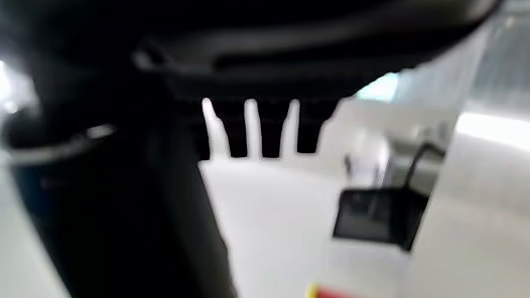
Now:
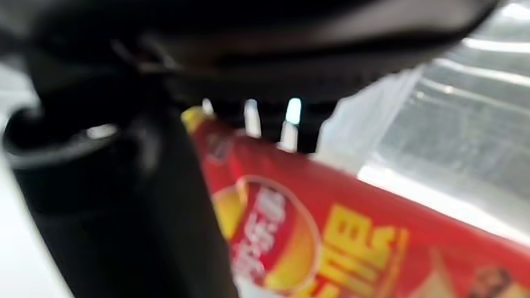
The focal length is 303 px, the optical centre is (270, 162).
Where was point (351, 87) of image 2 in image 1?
on the gripper
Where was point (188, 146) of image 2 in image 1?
on the gripper
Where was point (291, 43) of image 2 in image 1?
on the gripper
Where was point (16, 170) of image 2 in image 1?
on the gripper
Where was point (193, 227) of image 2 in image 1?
on the gripper
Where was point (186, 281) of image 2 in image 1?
on the gripper
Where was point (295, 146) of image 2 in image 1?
on the gripper
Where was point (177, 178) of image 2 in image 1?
on the gripper
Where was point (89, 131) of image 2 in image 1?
on the gripper
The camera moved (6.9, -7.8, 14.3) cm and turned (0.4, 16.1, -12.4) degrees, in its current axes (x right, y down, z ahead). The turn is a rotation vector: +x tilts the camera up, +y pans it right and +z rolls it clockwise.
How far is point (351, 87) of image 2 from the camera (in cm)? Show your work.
In image 1: it moves with the camera, so can't triangulate
Estimated depth ≈ 7.0 cm
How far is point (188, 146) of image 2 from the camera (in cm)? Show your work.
In image 1: it moves with the camera, so can't triangulate
Estimated depth ≈ 5.8 cm
